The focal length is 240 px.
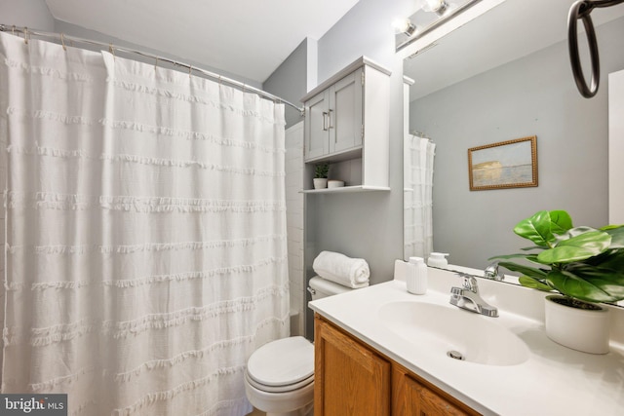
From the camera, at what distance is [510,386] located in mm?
531

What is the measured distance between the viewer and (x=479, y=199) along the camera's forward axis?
0.99 meters

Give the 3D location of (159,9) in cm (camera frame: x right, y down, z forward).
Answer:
(-100, -130, 157)

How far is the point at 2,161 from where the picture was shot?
105cm

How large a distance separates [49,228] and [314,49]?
1.95 m

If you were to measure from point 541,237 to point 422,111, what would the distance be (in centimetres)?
74

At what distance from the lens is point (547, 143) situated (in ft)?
2.66

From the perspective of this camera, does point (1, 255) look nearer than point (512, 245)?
No

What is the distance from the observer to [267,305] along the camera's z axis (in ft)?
5.32

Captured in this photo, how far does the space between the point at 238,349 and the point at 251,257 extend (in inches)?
21.7

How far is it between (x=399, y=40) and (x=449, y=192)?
0.85 metres

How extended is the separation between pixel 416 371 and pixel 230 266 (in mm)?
1120

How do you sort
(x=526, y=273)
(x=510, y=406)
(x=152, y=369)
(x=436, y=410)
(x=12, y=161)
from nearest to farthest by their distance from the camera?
(x=510, y=406), (x=436, y=410), (x=526, y=273), (x=12, y=161), (x=152, y=369)

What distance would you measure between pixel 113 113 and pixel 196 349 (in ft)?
4.25

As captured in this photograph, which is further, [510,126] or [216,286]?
[216,286]

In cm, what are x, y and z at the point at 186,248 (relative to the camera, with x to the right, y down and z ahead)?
(-68, 22, 132)

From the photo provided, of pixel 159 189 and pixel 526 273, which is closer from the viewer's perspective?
pixel 526 273

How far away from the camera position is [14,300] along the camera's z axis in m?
1.03

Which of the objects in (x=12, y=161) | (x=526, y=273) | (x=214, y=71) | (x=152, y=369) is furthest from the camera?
(x=214, y=71)

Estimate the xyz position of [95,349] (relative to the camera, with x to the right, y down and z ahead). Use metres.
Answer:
(-1.05, 0.68, 1.17)

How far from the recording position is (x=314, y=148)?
162 centimetres

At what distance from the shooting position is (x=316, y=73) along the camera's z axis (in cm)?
190

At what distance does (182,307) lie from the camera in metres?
1.31
